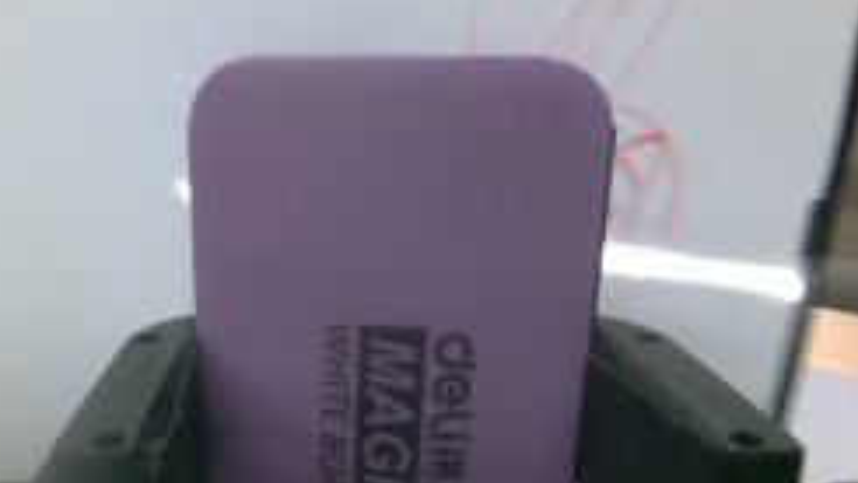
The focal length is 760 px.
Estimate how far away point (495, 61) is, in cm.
8.0
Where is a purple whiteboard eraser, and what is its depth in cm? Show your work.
Position in the image: (400, 176)
Endpoints: (208, 400), (579, 400)
Size in pixels = 579 - 208 = 371 px
Physical size ≈ 4.2 cm
Depth = focal length · physical size / size in pixels = 760 · 4.2 / 371 = 8.6 cm
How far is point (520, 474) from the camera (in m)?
0.087
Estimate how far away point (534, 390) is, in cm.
8.6
